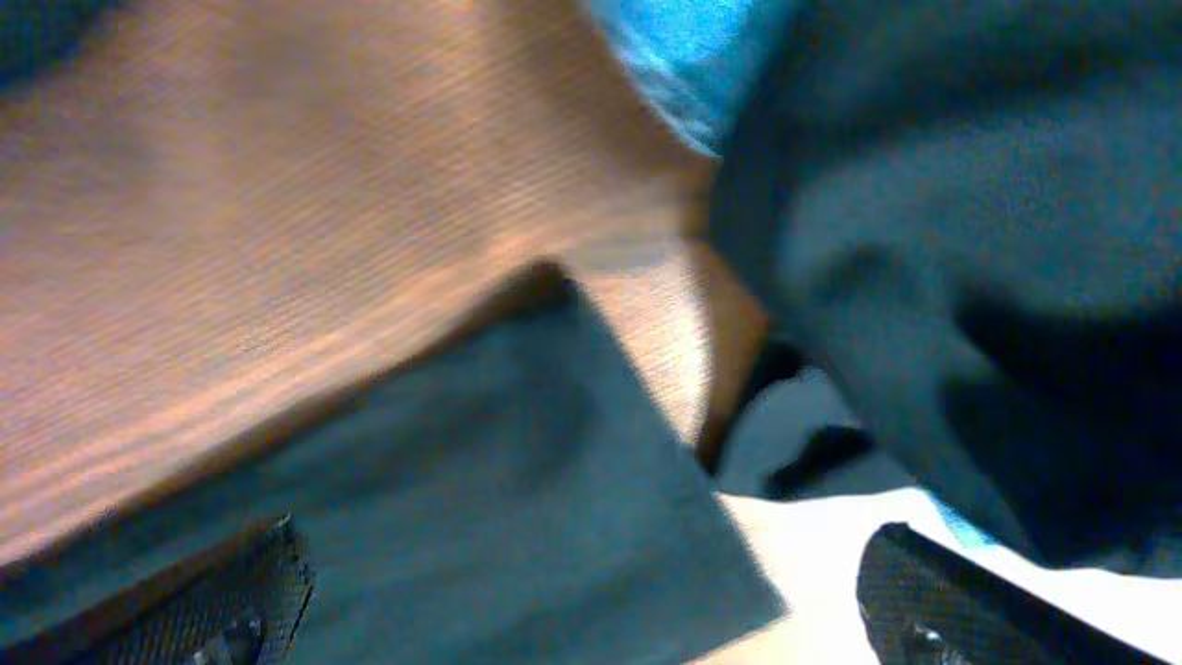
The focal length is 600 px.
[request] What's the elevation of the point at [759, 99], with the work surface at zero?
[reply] 2.2 inches
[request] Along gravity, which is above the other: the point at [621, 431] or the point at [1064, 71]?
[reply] the point at [1064, 71]
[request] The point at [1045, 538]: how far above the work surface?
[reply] 3.4 inches
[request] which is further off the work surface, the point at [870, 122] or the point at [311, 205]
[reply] the point at [870, 122]
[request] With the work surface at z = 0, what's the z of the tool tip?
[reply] 3.4 inches
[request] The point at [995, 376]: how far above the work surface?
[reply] 2.9 inches
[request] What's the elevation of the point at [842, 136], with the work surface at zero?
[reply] 2.7 inches
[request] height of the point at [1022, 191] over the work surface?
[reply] 3.0 inches
